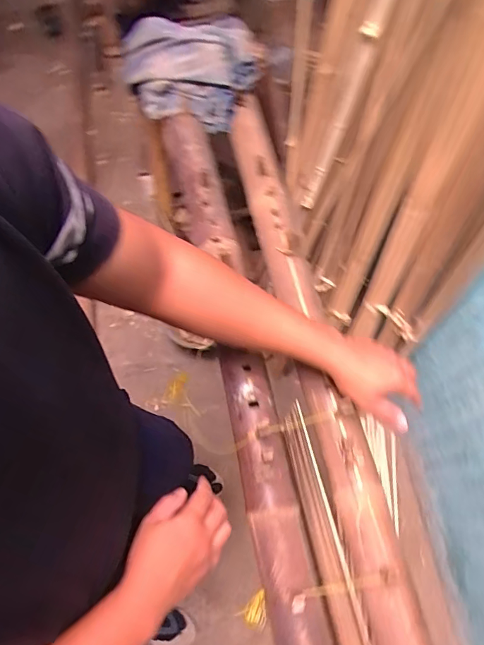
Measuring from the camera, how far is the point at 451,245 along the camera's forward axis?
873mm

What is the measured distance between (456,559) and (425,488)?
0.198 meters

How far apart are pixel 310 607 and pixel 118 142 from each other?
1.802m

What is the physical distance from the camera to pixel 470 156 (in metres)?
0.806

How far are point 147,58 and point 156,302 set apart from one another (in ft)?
1.584

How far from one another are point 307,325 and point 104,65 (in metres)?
1.771

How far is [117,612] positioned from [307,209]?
0.901 meters

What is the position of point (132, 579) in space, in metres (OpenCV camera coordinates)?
(-0.116, 0.273, 0.470)

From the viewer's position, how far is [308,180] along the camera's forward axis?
3.481ft

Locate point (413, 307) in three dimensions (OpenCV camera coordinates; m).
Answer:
(0.405, -0.036, 1.043)

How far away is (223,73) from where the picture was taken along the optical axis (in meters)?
0.787

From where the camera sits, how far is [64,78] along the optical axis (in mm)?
1869

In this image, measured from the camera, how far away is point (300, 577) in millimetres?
540

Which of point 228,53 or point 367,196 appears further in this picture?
point 367,196

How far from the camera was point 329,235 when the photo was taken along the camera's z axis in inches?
42.97

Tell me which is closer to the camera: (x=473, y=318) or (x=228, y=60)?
(x=228, y=60)

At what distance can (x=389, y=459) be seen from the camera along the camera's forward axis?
1.467m

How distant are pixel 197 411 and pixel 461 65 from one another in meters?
1.177

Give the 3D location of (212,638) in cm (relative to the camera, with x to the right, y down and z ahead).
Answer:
(-8.4, 90.9, 126.9)

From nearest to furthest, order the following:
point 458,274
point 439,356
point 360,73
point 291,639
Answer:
point 291,639 → point 360,73 → point 458,274 → point 439,356

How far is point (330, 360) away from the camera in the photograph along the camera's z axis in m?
0.543

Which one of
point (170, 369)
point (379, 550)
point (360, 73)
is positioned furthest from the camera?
point (170, 369)

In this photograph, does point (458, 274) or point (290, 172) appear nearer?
point (458, 274)
